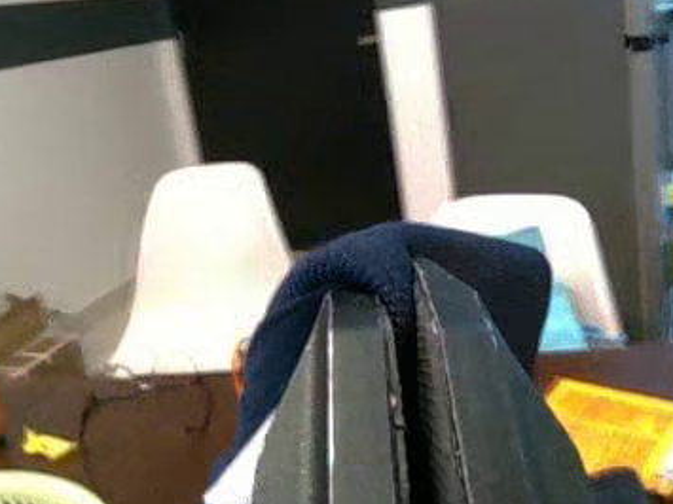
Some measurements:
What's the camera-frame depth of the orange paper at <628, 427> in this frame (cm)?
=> 64.2
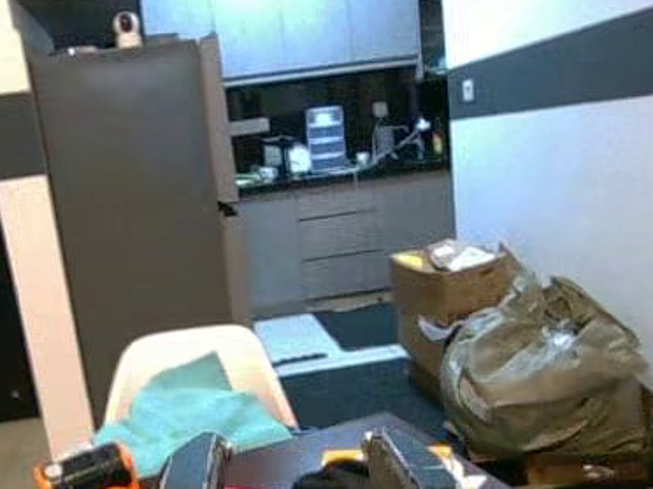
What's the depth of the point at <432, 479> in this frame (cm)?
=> 9.3
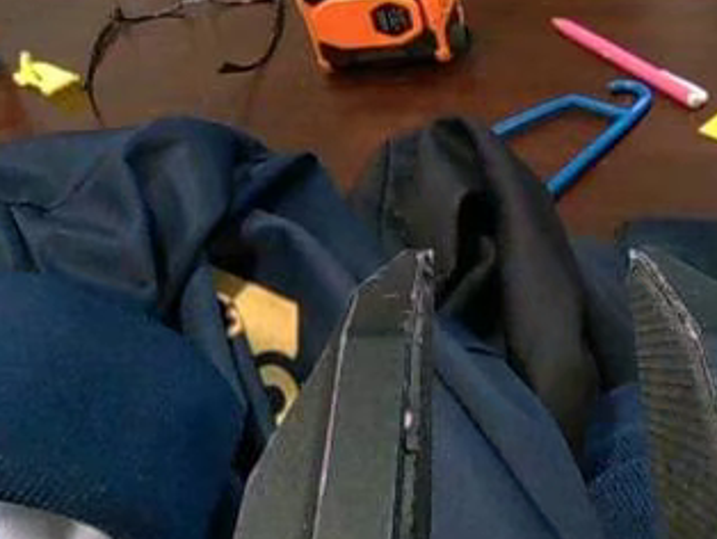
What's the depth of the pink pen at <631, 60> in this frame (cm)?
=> 51.0
